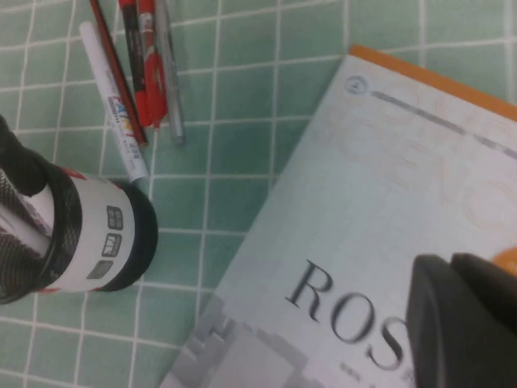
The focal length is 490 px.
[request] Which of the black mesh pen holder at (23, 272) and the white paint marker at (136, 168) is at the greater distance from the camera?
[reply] the white paint marker
